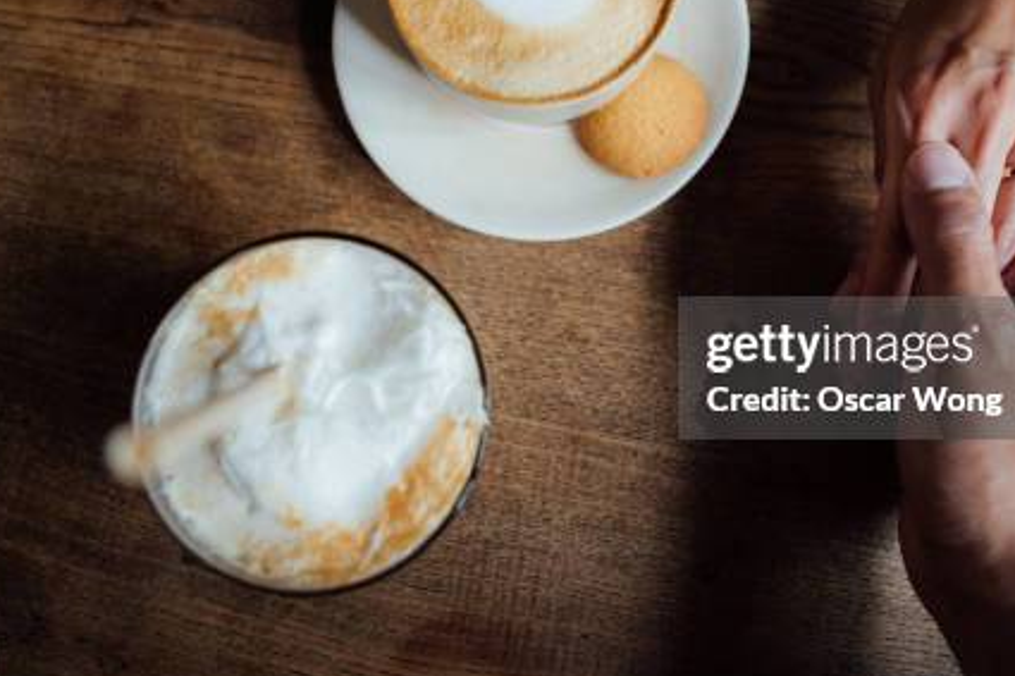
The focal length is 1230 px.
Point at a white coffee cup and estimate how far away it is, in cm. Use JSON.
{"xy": [603, 89], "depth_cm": 38.8}
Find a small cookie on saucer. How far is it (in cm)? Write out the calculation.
Pixel: (648, 123)
Edges: (595, 158), (700, 84)
Size in pixels = sqrt((700 - 595)**2 + (158 - 84)**2) = 128 px
True size ~ 4.2 cm
Distance = focal length * true size / size in pixels = 1230 * 4.2 / 128 = 40.4 cm
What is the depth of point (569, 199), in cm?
41.1
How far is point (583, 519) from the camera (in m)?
0.409
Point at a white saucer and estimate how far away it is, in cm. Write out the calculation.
Pixel: (526, 156)
Edges: (359, 132), (746, 65)
Size in pixels = sqrt((746 - 359)**2 + (132 - 65)**2) = 393 px
True size ~ 13.3 cm
Distance = focal length * true size / size in pixels = 1230 * 13.3 / 393 = 41.6 cm
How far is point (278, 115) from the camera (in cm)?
43.2
